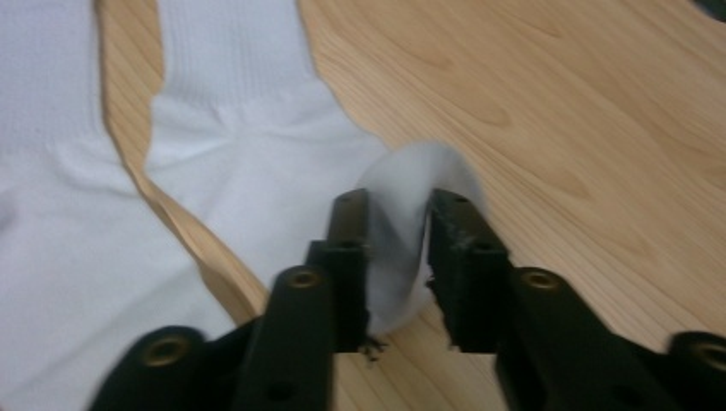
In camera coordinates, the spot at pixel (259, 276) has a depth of 15.4 centimeters.
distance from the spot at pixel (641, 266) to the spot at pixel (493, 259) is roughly 13.3 centimeters
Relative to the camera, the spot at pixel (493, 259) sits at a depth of 7.4 centimeters.
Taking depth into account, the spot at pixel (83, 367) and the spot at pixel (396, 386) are 12.0 centimeters apart.
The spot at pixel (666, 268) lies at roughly 16.4 centimeters from the camera.
